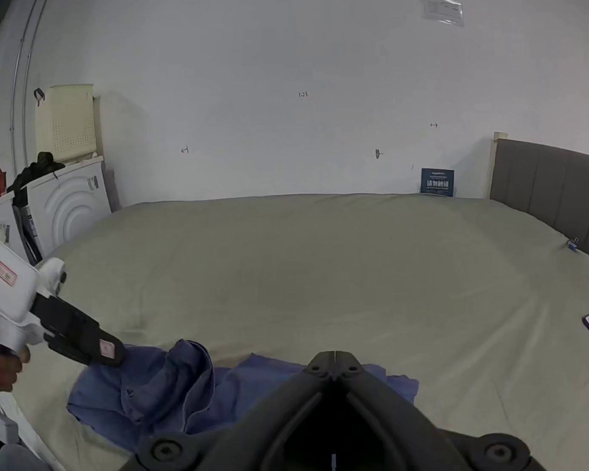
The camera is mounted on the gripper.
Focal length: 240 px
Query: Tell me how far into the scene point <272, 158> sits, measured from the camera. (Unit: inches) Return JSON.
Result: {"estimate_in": 44}
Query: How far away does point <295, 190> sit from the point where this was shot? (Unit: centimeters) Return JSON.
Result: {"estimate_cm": 117}
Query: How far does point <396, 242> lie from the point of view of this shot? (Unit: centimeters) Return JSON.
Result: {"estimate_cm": 56}
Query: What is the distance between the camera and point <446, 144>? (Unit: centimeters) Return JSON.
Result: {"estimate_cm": 95}
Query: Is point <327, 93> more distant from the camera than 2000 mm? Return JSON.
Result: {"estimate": false}
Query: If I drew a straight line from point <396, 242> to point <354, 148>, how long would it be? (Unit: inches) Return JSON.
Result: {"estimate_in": 25}
